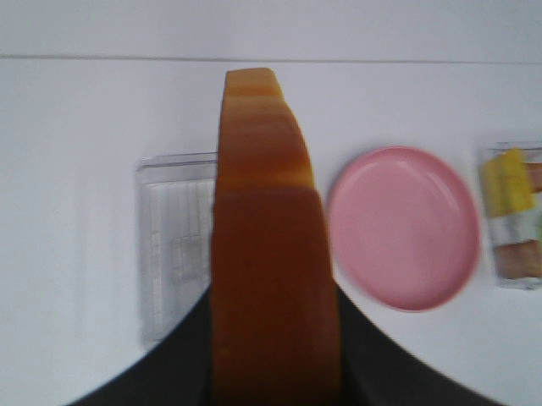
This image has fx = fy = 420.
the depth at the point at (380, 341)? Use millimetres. 79mm
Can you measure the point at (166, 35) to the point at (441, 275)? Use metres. 0.457m
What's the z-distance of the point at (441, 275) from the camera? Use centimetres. 51.9cm
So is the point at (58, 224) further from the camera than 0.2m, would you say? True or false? true
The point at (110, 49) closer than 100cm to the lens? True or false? true
